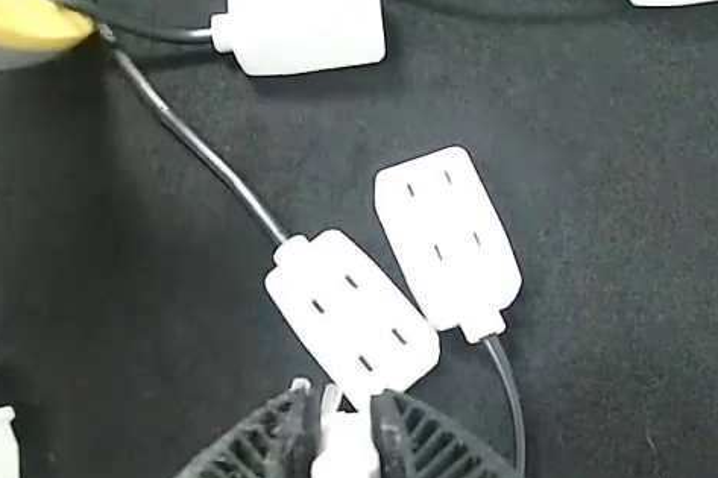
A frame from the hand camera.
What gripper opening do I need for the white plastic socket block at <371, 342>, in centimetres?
About 3.0 cm
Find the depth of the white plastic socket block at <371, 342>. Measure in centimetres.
About 18.4 cm
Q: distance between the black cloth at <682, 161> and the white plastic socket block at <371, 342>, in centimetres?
About 11.7 cm
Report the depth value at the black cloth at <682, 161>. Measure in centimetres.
About 21.9 cm
